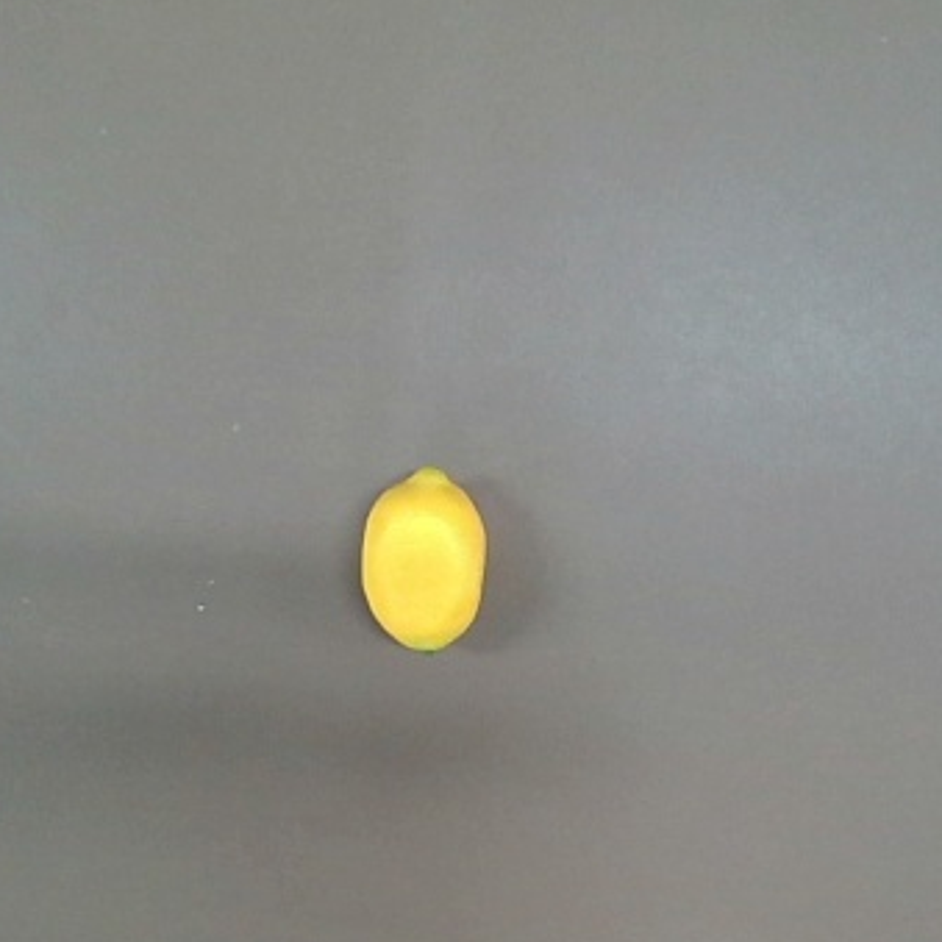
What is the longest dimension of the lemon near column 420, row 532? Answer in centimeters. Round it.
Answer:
9
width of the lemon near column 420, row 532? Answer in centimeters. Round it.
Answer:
6
